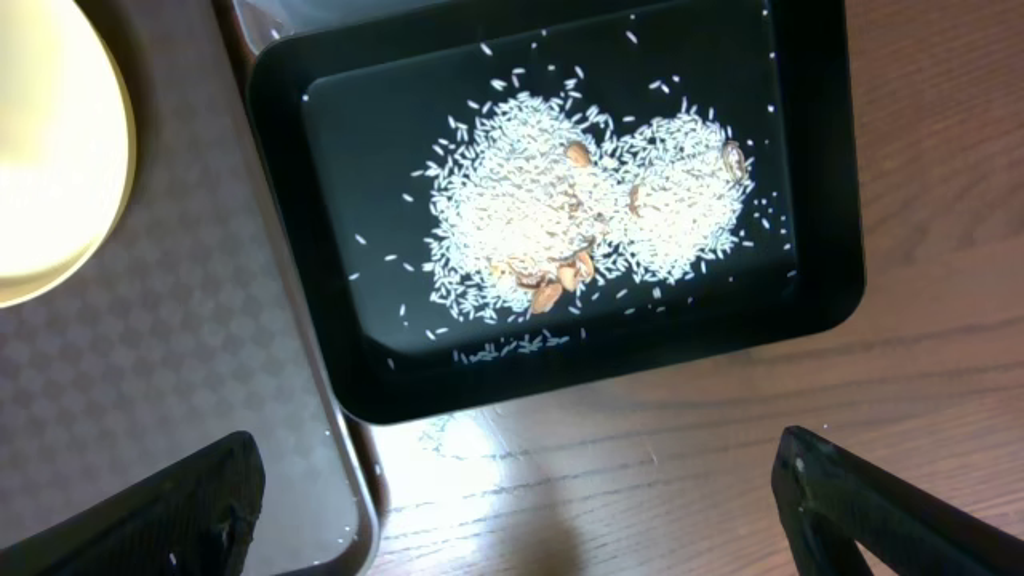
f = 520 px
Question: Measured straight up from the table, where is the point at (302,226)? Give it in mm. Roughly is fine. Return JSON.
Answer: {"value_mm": 16}

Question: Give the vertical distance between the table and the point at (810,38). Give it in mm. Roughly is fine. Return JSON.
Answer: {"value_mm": 19}

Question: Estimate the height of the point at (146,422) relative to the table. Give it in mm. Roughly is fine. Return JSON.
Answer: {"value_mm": 0}

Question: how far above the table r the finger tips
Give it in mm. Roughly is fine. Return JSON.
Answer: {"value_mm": 198}

